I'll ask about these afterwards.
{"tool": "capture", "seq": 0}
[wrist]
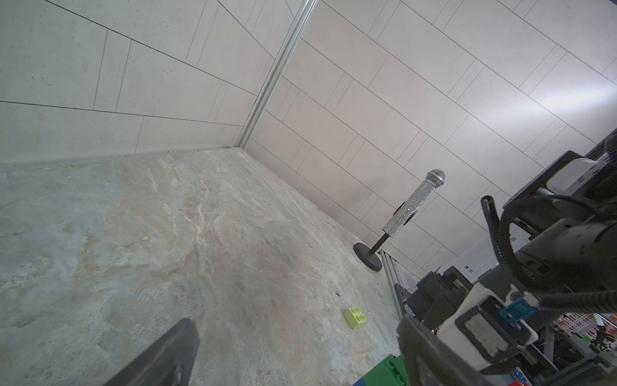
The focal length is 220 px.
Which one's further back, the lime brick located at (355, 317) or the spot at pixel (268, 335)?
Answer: The lime brick located at (355, 317) is more distant.
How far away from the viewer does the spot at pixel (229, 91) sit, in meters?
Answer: Estimated at 0.623 metres.
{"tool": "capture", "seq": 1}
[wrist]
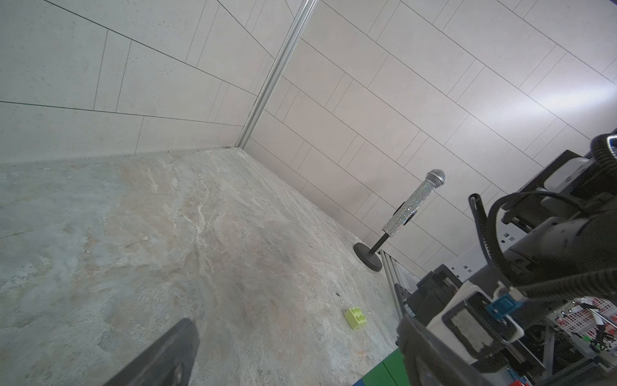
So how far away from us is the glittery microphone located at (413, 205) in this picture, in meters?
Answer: 0.624 metres or so.
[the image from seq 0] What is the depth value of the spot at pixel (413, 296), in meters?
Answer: Depth: 0.596 metres.
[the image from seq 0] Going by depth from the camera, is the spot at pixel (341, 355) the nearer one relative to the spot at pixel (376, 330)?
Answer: Yes
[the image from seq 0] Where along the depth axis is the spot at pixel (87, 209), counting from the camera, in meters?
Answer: 0.302 metres or so.
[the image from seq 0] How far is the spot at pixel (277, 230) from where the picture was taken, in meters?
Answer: That's 0.539 metres.
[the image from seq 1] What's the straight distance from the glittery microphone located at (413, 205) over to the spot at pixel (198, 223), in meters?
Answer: I'd say 0.563 metres.
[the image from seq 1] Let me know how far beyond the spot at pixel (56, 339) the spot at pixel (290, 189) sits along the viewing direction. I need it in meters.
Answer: The spot at pixel (290, 189) is farther by 0.619 metres.
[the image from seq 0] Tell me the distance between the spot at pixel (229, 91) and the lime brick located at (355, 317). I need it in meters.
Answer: The distance is about 0.629 metres.
